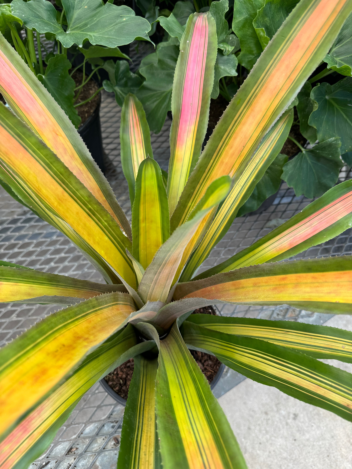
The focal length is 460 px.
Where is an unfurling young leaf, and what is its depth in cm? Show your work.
Position in the image: (149, 213)
Endpoints: (146, 268), (150, 158)
Apparent size = sqrt((150 - 146)^2 + (268 - 158)^2) = 110 px
Physical size ≈ 11.2 cm
Depth = focal length * physical size / apparent size = 460 * 11.2 / 110 = 46.8 cm
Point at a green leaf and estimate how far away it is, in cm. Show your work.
Position in the image: (190, 101)
Endpoints: (171, 213), (203, 13)
Apparent size = sqrt((203 - 171)^2 + (213 - 13)^2) = 203 px
Physical size ≈ 23.3 cm
Depth = focal length * physical size / apparent size = 460 * 23.3 / 203 = 52.8 cm
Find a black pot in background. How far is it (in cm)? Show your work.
Position in the image: (94, 136)
Endpoints: (99, 93), (103, 171)
Apparent size = sqrt((103 - 99)^2 + (171 - 93)^2) = 78 px
Physical size ≈ 14.6 cm
Depth = focal length * physical size / apparent size = 460 * 14.6 / 78 = 86.1 cm
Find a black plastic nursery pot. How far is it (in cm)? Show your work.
Position in the image: (125, 400)
Endpoints: (108, 393), (220, 376)
Apparent size = sqrt((220 - 108)^2 + (393 - 376)^2) = 113 px
Physical size ≈ 14.4 cm
Depth = focal length * physical size / apparent size = 460 * 14.4 / 113 = 58.6 cm
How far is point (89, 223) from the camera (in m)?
0.467
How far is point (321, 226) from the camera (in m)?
0.528
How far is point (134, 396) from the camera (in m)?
0.482
